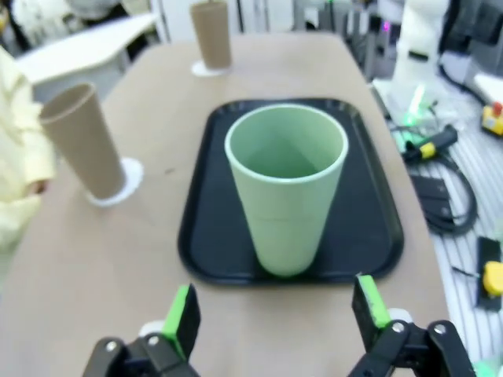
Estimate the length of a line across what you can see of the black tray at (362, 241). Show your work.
True size: about 26.3 cm
Opposite edges: (188, 193), (389, 189)
Size in the image = sqrt((389 - 188)^2 + (193 - 189)^2) = 201 px
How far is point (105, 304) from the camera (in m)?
0.288
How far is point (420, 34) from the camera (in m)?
0.537
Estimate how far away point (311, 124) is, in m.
0.222
